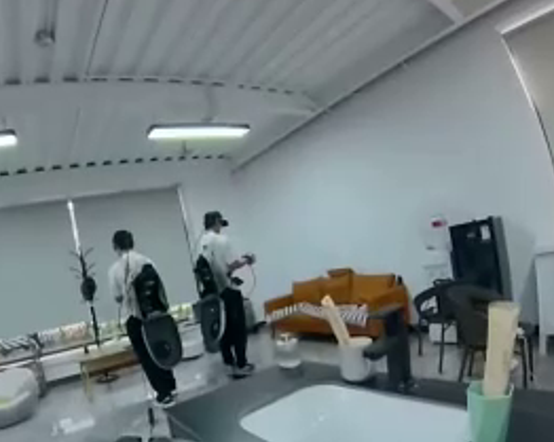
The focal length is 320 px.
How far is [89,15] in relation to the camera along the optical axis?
170.7 centimetres

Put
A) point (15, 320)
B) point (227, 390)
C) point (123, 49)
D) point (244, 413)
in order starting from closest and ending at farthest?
point (244, 413) → point (227, 390) → point (123, 49) → point (15, 320)

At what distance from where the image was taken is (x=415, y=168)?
132.95 inches

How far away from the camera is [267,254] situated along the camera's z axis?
4963 millimetres

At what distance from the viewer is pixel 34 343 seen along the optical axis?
9.264 ft

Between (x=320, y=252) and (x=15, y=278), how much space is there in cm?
399.9

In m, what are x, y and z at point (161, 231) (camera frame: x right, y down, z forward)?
(-1.648, 0.127, 4.459)

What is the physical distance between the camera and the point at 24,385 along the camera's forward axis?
2223 millimetres

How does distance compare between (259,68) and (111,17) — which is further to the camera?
(259,68)

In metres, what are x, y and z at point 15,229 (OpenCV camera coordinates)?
(-3.283, -0.009, 3.184)

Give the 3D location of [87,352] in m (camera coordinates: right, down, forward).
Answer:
(-2.057, 1.470, 2.927)

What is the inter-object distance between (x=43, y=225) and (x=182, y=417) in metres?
3.98

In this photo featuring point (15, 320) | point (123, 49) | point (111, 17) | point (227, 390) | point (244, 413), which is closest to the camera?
point (244, 413)

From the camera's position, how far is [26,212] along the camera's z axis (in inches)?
130.42

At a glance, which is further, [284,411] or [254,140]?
[254,140]

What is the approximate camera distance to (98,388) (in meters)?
2.82

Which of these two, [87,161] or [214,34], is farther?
[87,161]

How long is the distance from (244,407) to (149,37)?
8.172 ft

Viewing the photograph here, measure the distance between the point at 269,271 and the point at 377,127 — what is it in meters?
2.52

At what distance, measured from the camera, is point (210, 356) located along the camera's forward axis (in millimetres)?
3621

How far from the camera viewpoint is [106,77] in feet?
7.80

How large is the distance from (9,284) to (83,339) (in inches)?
48.98

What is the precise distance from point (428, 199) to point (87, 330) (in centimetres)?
422.3
